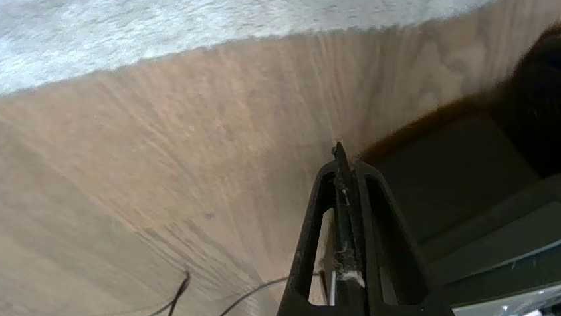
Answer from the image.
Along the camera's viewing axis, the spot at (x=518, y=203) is 0.315 m out.
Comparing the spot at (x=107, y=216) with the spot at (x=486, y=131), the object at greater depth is the spot at (x=107, y=216).
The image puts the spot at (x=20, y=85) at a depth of 0.340 m.
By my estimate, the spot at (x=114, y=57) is 0.338 m from the camera.
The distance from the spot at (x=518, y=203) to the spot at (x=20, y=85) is 0.391 m.
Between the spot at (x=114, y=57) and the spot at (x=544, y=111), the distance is 0.398 m.
